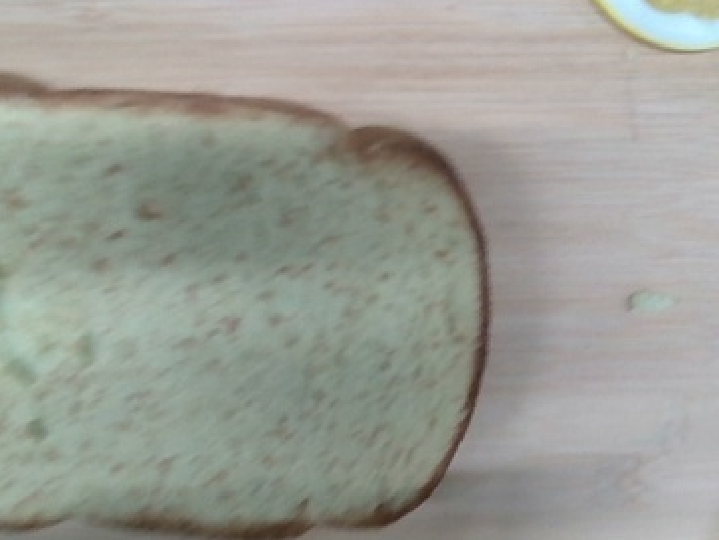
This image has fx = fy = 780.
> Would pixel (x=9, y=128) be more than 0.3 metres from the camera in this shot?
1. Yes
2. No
2
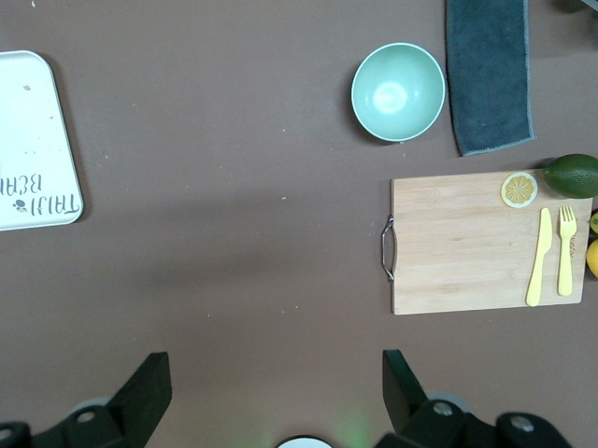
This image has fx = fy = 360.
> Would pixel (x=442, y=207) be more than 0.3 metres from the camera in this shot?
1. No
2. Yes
2
